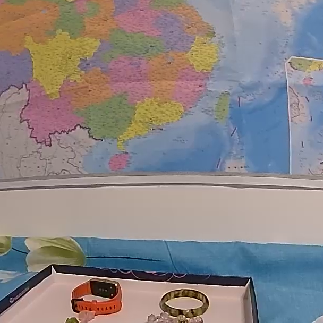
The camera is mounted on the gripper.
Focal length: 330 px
**Does pixel (23, 252) fall at a range of less than 0.3 metres from the camera? True or false?**
false

**If I drew a straight line from pixel (111, 143) to pixel (102, 12), how long would it be?**
0.234 metres

**Could you estimate how far pixel (310, 20) is from the camera?**
0.475 metres

